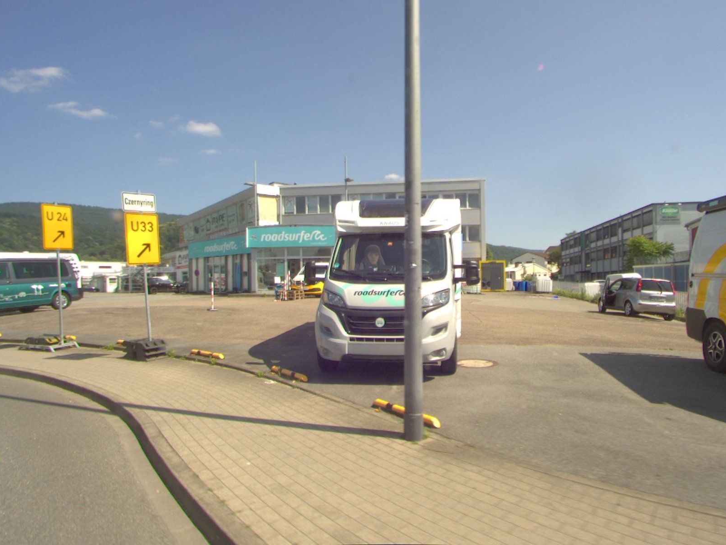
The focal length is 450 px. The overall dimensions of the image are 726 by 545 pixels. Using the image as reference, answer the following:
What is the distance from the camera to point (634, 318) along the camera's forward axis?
16.2 m

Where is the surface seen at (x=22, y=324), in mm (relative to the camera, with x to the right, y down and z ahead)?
(-9800, 1436, 13515)

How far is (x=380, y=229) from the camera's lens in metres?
7.06

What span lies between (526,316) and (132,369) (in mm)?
12221

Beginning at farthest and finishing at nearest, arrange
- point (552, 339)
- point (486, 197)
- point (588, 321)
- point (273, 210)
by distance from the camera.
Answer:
point (273, 210)
point (486, 197)
point (588, 321)
point (552, 339)

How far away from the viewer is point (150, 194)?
28.2 ft

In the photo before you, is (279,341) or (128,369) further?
(279,341)

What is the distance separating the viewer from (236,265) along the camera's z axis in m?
35.2

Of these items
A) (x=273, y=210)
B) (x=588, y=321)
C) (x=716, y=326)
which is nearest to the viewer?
(x=716, y=326)

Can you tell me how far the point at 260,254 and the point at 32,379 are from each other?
83.2ft

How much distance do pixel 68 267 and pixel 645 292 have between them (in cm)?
2253

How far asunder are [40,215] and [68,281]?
10157mm

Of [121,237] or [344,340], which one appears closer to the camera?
[344,340]

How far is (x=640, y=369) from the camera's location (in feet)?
21.1

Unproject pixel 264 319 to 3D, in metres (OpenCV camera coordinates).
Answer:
(-2.95, 1.38, 13.71)

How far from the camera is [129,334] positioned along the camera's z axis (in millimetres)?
11128

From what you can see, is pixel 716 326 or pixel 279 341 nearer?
pixel 716 326

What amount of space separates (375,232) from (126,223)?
4664 mm

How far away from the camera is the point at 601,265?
239 ft

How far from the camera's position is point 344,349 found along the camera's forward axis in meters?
5.83

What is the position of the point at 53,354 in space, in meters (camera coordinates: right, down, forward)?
(-6.18, 1.60, 9.32)

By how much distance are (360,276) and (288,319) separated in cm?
774

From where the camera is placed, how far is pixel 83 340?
1049 cm
